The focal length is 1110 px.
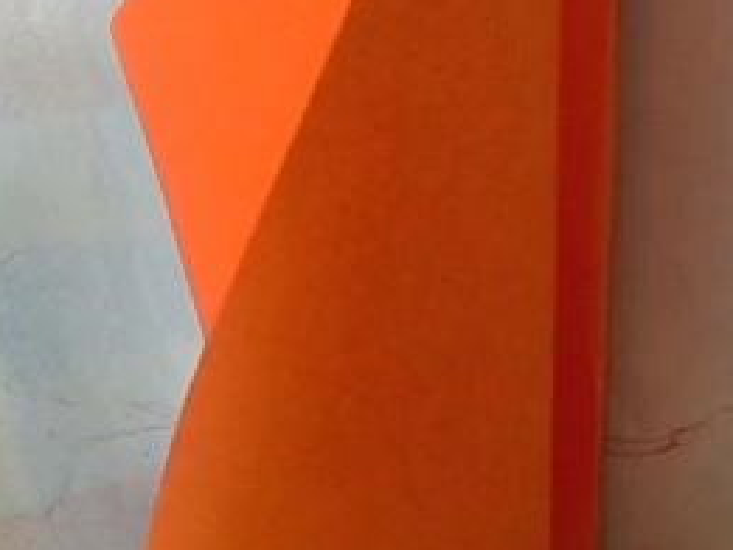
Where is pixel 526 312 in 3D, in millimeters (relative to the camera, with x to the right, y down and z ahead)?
(11, 3, 77)

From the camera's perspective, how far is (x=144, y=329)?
15.5cm

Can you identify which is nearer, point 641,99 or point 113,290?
point 641,99

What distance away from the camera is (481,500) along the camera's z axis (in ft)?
0.262

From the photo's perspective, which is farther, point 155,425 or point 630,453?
point 155,425

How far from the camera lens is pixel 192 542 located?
0.087 m

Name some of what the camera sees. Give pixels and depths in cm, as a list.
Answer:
- paper (397,467): 8.0 cm

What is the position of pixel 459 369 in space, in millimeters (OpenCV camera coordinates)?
(7, 7, 78)

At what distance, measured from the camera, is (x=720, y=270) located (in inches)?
3.07

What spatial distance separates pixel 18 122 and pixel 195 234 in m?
0.064

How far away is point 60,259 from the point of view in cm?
17.4

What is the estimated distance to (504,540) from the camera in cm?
8.1

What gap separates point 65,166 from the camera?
16.5cm

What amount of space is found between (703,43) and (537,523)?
36mm

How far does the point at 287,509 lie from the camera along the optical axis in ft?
0.270

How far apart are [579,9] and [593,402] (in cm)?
2.9
